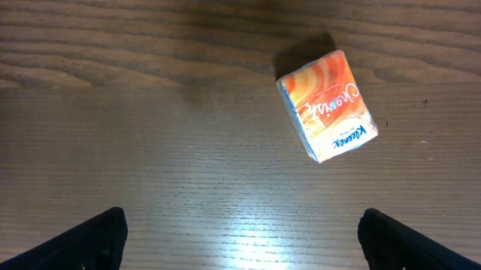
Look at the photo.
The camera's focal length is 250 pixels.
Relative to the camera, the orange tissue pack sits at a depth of 18.1 centimeters.
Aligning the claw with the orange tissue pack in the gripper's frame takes 6.5 centimeters to the right and 0.6 centimeters up.
